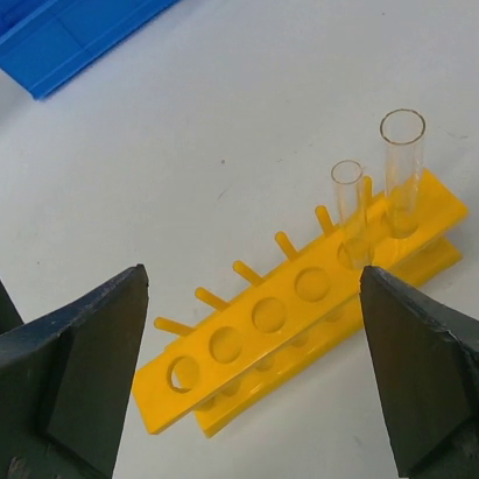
Prompt: The gripper tips — how far from the yellow holed plastic tube rack located at (296, 311)? Round it.
Response: Approximately 13 cm.

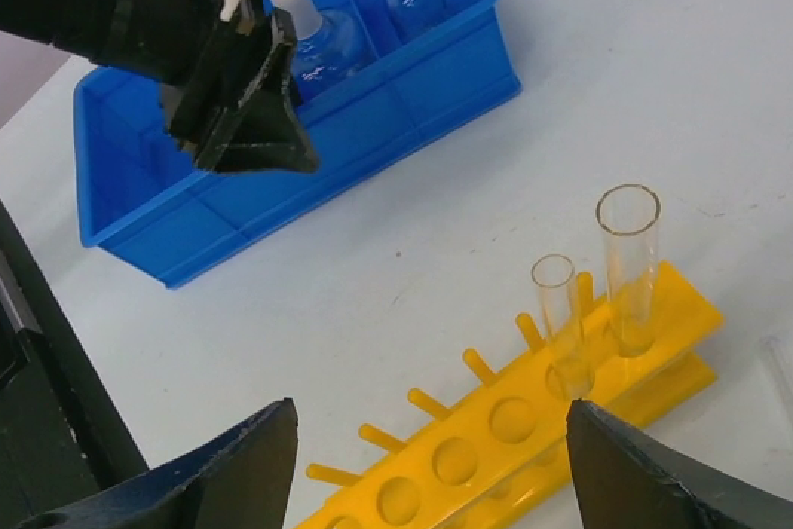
Prompt: The gripper tips — how far from the blue tray located at (173, 220)? Round it.
Response: Approximately 36 cm.

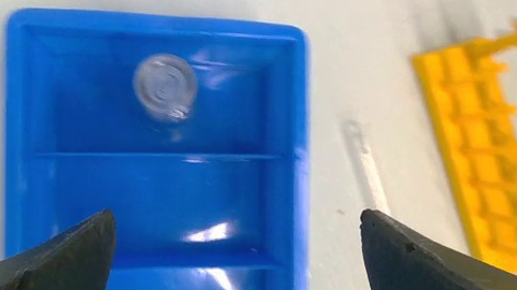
Prompt: The gripper tips — how far from the yellow rack located at (480, 147)? Round it.
Response: Approximately 33 cm.

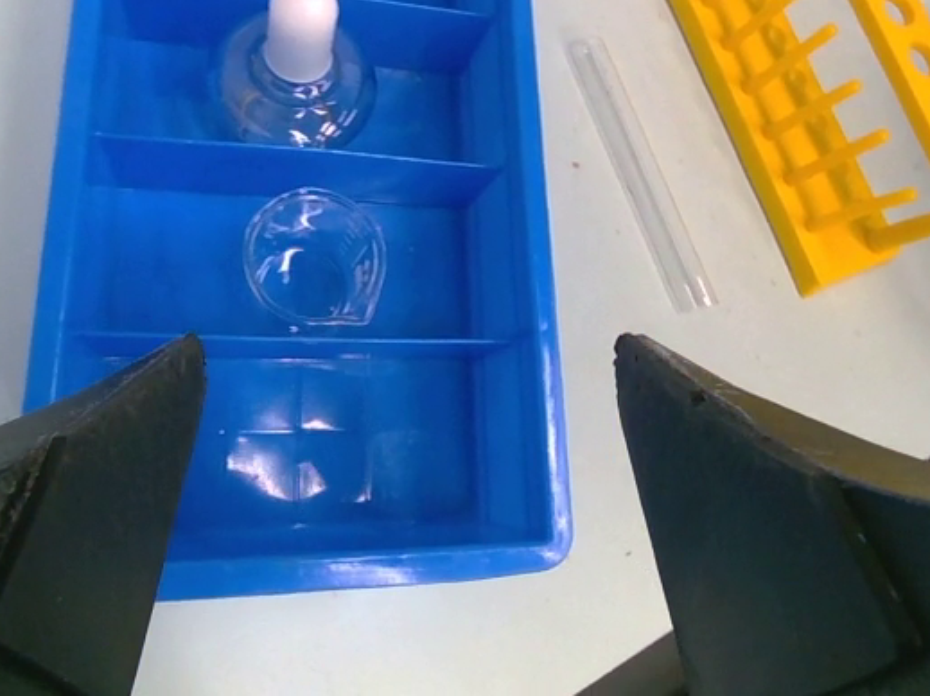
Prompt: The gripper tips — how far from the yellow holed plastic tube rack located at (835, 234)? Round it.
Response: Approximately 39 cm.

